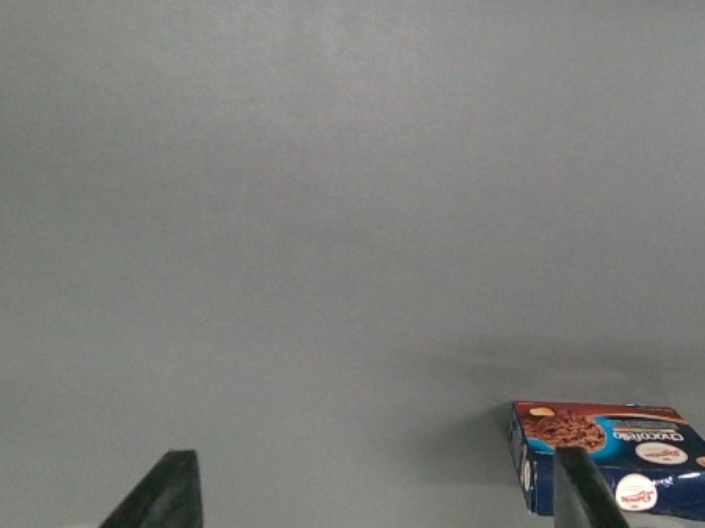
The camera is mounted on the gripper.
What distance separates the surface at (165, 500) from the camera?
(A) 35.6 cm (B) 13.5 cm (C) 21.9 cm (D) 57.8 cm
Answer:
(B) 13.5 cm
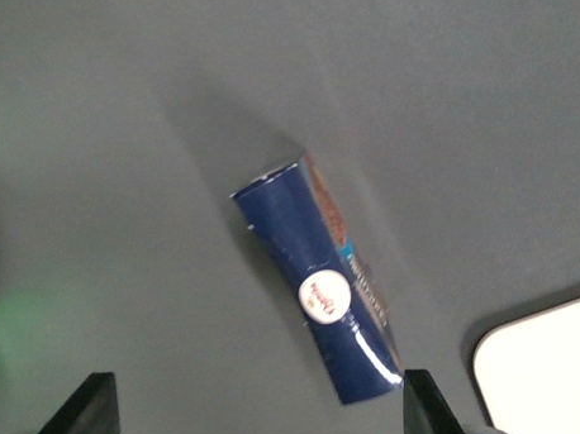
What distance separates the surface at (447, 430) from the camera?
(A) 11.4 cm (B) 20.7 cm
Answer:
(A) 11.4 cm
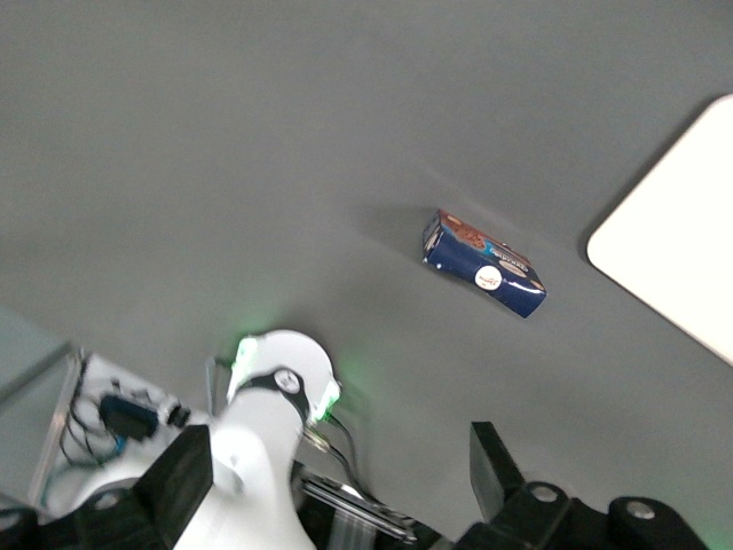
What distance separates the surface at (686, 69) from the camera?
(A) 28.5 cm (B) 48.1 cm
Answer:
(B) 48.1 cm
